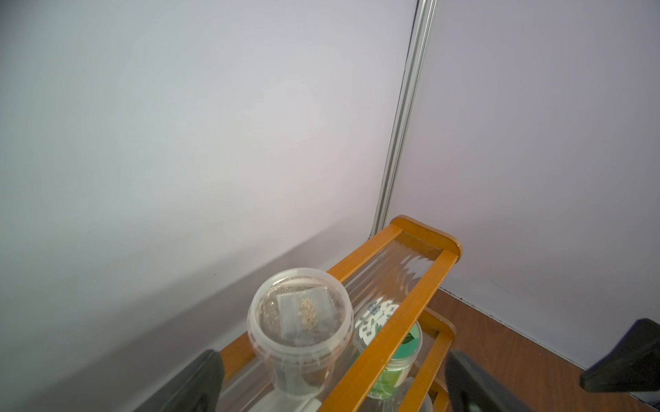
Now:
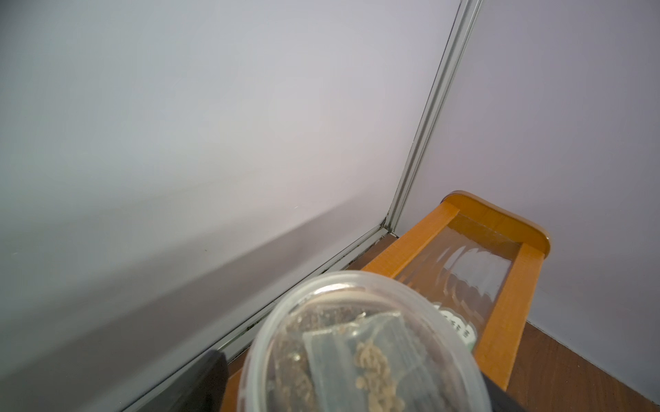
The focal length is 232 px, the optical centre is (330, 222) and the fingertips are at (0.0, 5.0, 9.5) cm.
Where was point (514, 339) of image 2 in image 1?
[418, 309]
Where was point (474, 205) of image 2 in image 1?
[411, 225]
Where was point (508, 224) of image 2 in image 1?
[433, 236]
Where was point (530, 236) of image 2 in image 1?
[447, 244]
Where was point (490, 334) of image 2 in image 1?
[403, 307]
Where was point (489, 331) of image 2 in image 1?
[402, 306]
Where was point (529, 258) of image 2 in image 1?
[445, 259]
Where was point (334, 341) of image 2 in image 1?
[291, 298]
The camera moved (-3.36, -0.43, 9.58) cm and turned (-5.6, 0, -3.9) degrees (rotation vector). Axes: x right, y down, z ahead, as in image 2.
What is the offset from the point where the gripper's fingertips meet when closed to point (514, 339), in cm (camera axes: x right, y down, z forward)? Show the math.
Same point in image 1: (418, 309)
Lens distortion: small
Corrected for the turn = (418, 309) rotated by (5.6, 0, 3.9) degrees = (410, 290)
Shift in x = 410 − 514 = -104 px
Pixels from centre = 410 − 330 = 80 px
Depth = (focal length × move right − pixels from centre × move ahead) ÷ shift = (232 × (-3.36) − 80 × 9.58) ÷ (-104) = (-779.52 − 766.4) ÷ (-104) = -1545.92 ÷ (-104) = 14.9 cm
Right of the camera ≈ 11.9 cm
Down from the camera ≈ 7.0 cm
Offset = (right, down, depth) − fingertips = (11.9, 7.0, 14.9) − (0.0, 5.0, 9.5) = (11.9, 2.0, 5.4) cm
Would the fingertips close on that exact spot? no
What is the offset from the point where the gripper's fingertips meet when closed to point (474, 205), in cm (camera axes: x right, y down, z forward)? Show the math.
Same point in image 1: (411, 225)
Lens distortion: small
Corrected for the turn = (411, 225) rotated by (5.6, 0, 3.9) degrees = (412, 208)
Shift in x = 412 − 474 = -62 px
Pixels from centre = 412 − 330 = 82 px
Depth = (focal length × move right − pixels from centre × move ahead) ÷ shift = (232 × (-3.36) − 82 × 9.58) ÷ (-62) = (-779.52 − 785.56) ÷ (-62) = -1565.08 ÷ (-62) = 25.2 cm
Right of the camera = (x − centre x) × depth ÷ focal length = (474 − 330) × 25.2 ÷ 232 = 15.6 cm
Down from the camera = (y − centre y) × depth ÷ focal length = (205 − 222) × 25.2 ÷ 232 = -1.8 cm
Offset = (right, down, depth) − fingertips = (15.6, -1.8, 25.2) − (0.0, 5.0, 9.5) = (15.6, -6.8, 15.7) cm
Would the fingertips close on that exact spot? no
